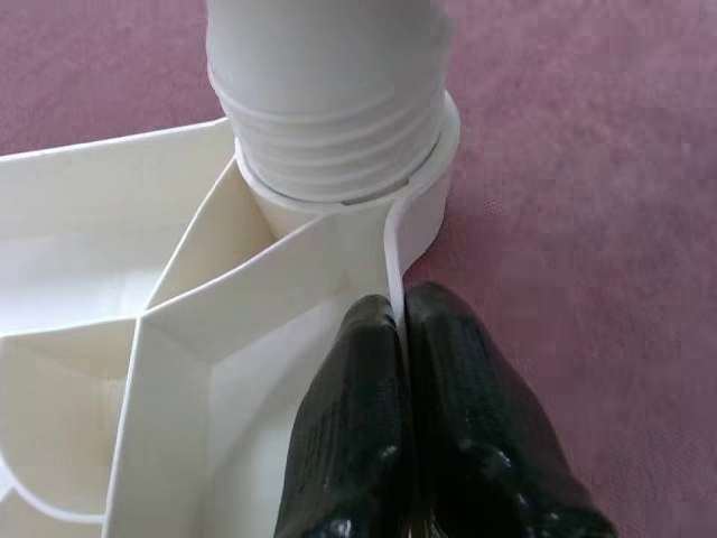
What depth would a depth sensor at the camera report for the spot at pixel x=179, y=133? around 5.9 inches
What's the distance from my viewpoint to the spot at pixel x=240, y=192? around 5.5 inches
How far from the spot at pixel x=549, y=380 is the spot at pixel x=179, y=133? around 5.3 inches
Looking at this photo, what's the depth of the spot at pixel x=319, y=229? around 4.8 inches
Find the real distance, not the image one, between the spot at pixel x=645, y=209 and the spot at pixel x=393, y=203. around 3.5 inches
